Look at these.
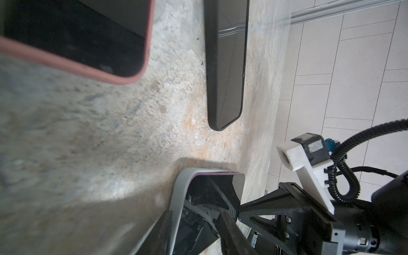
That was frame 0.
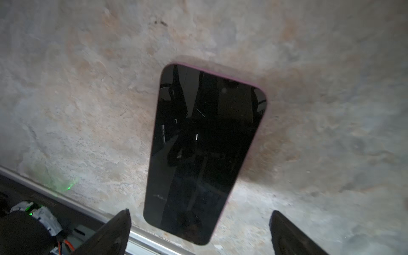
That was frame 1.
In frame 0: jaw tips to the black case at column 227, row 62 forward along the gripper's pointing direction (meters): 0.085
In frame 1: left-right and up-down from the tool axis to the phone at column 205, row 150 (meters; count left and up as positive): [-0.008, 0.028]
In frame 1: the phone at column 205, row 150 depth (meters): 0.113
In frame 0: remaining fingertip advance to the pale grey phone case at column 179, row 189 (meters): 0.015
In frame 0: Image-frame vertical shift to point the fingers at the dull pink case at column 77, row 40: up
